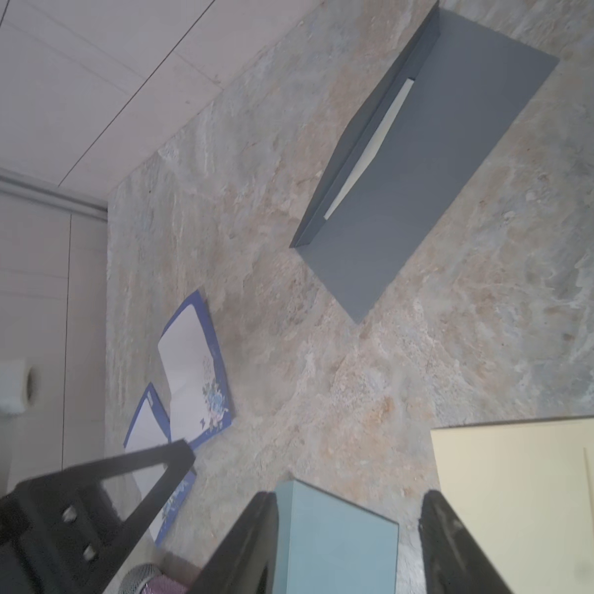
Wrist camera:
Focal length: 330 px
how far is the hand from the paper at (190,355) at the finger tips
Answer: Distance is 0.407 m.
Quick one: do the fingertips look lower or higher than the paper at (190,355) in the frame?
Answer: The fingertips are lower in the frame.
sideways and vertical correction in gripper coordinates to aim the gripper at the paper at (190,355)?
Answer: Move the gripper 0.210 m left and 0.156 m down.
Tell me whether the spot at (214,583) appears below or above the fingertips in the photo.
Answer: In the photo, the spot at (214,583) is below the fingertips.
